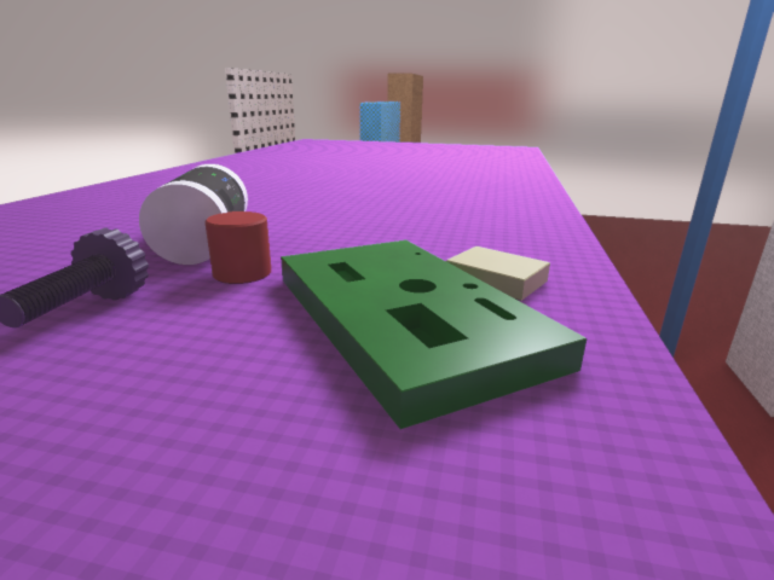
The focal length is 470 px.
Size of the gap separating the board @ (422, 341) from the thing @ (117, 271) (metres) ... 0.090
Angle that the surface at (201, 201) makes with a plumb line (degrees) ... 1
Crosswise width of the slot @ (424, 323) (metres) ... 0.024
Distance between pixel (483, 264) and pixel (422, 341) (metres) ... 0.111
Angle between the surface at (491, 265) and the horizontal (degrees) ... 2
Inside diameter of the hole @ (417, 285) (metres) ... 0.024
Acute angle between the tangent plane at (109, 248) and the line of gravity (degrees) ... 0
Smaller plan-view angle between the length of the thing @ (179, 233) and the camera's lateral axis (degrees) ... 84
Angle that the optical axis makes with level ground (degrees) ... 23
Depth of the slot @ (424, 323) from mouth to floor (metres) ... 0.016
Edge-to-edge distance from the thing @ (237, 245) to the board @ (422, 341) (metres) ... 0.014
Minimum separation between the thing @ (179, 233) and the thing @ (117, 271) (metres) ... 0.054
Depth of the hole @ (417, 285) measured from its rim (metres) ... 0.008
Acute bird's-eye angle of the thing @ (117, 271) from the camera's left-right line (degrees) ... 80
